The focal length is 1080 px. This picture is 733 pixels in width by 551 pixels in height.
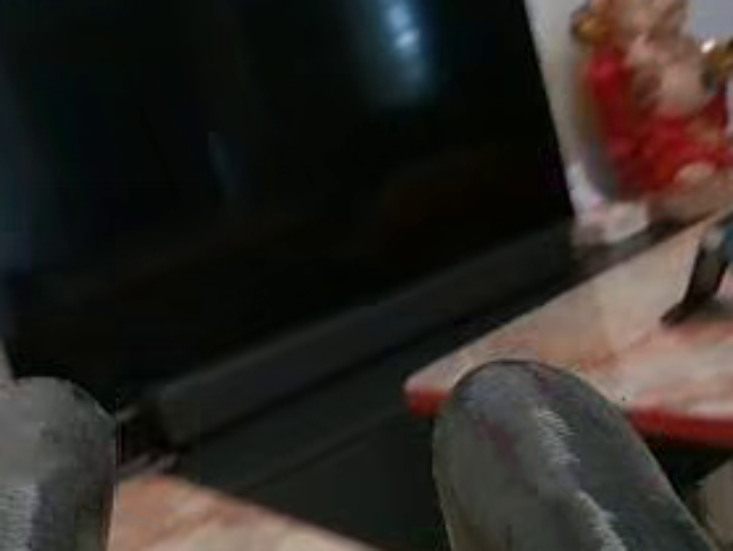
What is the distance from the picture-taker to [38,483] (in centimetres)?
7.4

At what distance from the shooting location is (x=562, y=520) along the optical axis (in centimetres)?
7.6

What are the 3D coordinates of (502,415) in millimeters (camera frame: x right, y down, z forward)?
(12, 12, 95)

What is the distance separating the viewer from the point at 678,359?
0.813 metres

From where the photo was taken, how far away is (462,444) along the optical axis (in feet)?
0.320

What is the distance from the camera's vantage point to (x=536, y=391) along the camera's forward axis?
0.320 ft

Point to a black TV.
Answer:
(228, 96)

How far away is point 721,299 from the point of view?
3.020 feet

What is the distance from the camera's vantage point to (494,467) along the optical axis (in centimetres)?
8.9

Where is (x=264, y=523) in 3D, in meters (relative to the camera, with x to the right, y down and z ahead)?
(-0.068, 0.166, 0.694)

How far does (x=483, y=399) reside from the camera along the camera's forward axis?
100 mm
